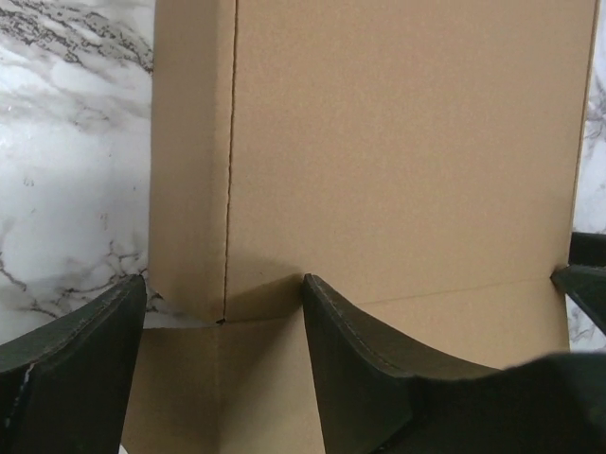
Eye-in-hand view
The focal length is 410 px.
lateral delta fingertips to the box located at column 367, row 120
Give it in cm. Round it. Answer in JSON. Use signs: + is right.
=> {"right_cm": 6}
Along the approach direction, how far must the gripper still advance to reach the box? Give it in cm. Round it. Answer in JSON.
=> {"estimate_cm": 6}
